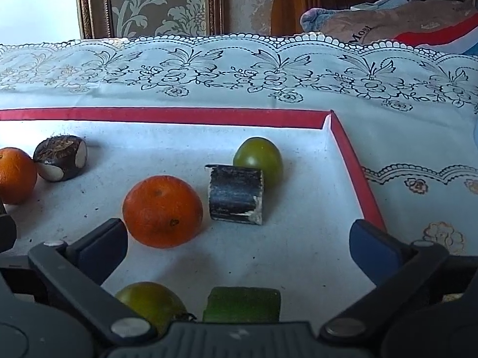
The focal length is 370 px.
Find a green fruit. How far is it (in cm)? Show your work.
Location: (258, 151)
Endpoints: (240, 145), (283, 174)
Size in the image = sqrt((283 - 240)^2 + (174 - 145)^2) = 52 px
Real size ≈ 3.3 cm
Distance from the camera = focal length * real size / size in the image = 370 * 3.3 / 52 = 23.5 cm
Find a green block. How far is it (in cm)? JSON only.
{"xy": [228, 304], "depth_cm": 13.4}
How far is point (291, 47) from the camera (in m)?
0.512
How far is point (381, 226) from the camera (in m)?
0.162
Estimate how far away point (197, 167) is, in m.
0.267
